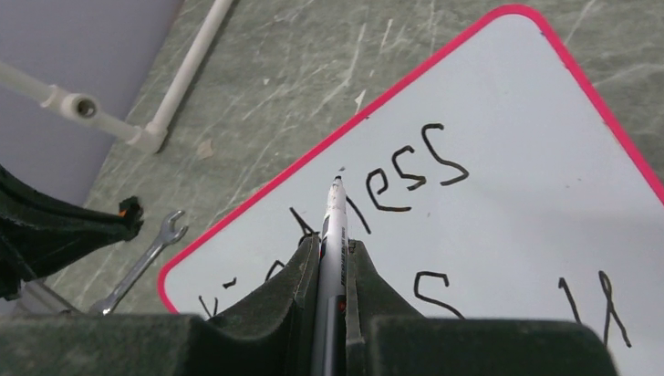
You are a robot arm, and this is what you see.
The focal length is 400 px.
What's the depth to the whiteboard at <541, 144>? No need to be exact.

The whiteboard at <541, 144> sits about 25 cm away.

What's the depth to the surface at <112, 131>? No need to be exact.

The surface at <112, 131> sits about 62 cm away.

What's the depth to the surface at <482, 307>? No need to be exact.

The surface at <482, 307> sits about 27 cm away.

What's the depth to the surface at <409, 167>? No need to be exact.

The surface at <409, 167> sits about 27 cm away.

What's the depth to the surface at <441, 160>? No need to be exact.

The surface at <441, 160> sits about 27 cm away.

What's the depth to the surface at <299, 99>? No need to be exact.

The surface at <299, 99> sits about 57 cm away.

